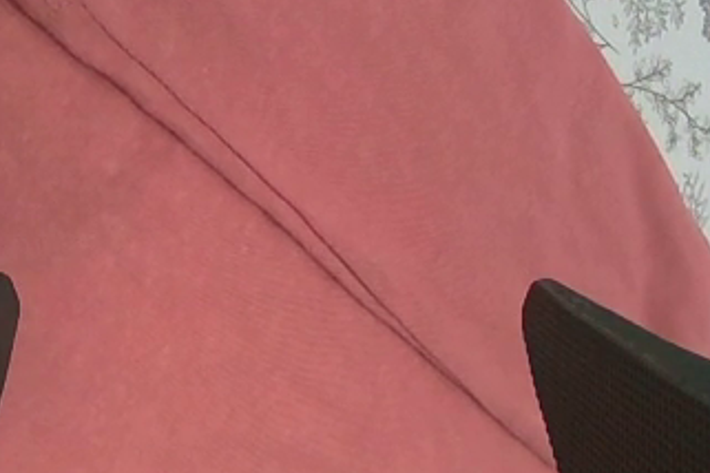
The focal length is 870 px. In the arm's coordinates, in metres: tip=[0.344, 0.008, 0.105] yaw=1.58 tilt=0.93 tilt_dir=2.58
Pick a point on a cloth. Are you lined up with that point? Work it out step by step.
Cloth: at (235, 74)
Where the gripper would land if lowered straight down: (60, 221)
Offset right in the image ≈ 0.050 m
Offset up in the image ≈ 0.037 m
Image right, in the arm's axes = (cos(yaw), sin(yaw)) = (cos(1.58), sin(1.58)) = (-0.009, 1.000)
Image up, in the arm's axes = (-sin(yaw), cos(yaw)) = (-1.000, -0.009)
Move = offset right · image right + offset up · image up = 0.050 · (-0.009, 1.000) + 0.037 · (-1.000, -0.009) = (-0.037, 0.050) m
Target = tip + move = (0.344, 0.008) + (-0.037, 0.050) = (0.307, 0.058) m
Length of the move = √((-0.037)² + 0.050²) = 0.062 m
Lined up (within 0.02 m)? 0.062 ≥ 0.02, so no
